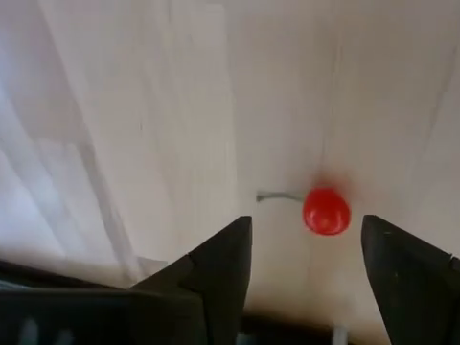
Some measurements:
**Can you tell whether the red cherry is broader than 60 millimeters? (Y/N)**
N.

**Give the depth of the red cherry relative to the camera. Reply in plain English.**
Depth: 154 millimeters.

